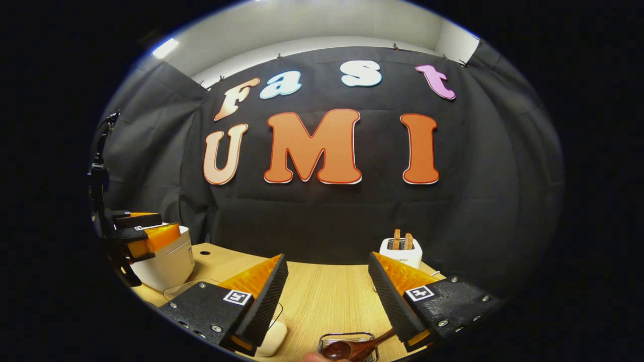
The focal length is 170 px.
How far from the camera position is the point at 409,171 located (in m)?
0.567

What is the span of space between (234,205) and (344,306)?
671 millimetres

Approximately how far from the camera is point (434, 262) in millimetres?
537

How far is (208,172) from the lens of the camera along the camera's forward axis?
72.9 cm

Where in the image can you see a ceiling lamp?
(164,48)

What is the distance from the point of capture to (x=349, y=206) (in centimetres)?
61.3

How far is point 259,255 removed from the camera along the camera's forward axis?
69.0 cm

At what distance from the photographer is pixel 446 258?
0.494 meters

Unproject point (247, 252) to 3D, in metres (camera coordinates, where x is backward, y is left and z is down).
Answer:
(-0.701, 0.388, 0.396)

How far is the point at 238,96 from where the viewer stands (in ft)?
2.461

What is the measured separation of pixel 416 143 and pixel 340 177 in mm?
354

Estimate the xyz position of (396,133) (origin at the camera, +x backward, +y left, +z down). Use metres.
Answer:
(-0.574, -0.296, -0.235)

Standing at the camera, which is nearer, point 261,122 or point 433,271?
point 433,271

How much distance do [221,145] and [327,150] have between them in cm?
58.0

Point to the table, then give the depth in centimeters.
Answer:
(327, 297), 38.8 centimeters

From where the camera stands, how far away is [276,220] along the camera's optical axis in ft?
2.179

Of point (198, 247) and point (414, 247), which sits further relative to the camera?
point (198, 247)

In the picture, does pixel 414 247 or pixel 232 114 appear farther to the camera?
pixel 232 114

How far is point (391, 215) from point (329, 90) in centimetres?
68.0
